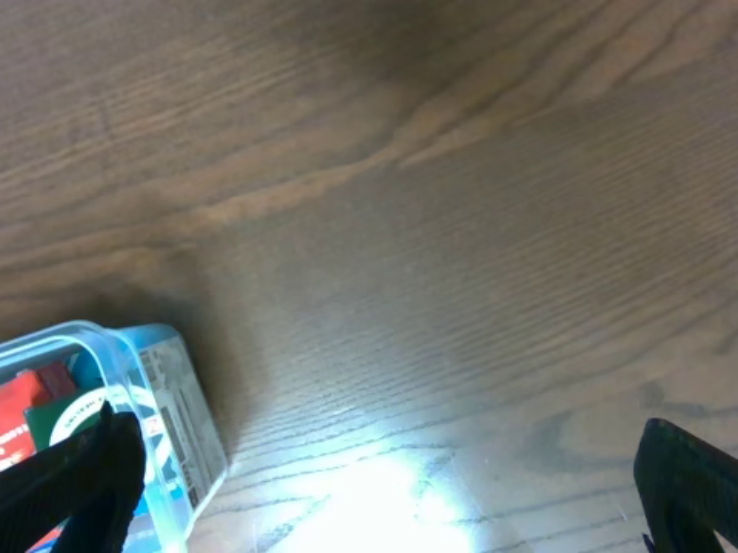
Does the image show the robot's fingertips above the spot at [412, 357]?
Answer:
no
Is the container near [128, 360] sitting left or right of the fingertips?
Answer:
left
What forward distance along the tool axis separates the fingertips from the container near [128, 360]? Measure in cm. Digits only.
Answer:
13.8
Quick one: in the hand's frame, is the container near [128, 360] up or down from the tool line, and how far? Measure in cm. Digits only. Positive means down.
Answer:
7.3
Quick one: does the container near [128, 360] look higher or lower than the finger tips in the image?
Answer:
higher
